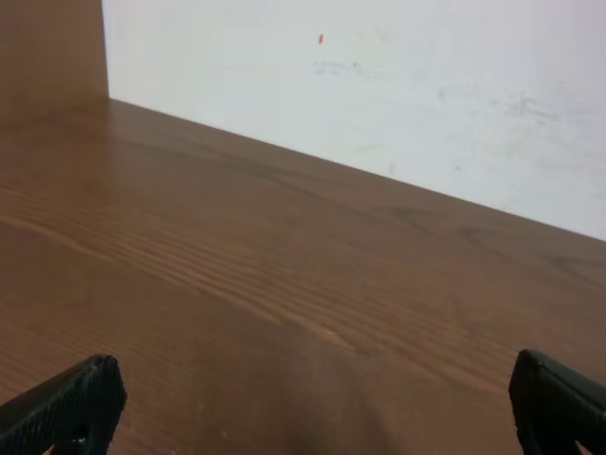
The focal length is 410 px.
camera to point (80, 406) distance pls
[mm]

79 mm

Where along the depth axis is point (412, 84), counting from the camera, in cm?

55.6 cm

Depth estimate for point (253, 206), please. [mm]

492 mm

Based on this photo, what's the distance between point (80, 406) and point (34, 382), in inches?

9.2 in

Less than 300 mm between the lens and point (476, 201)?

No

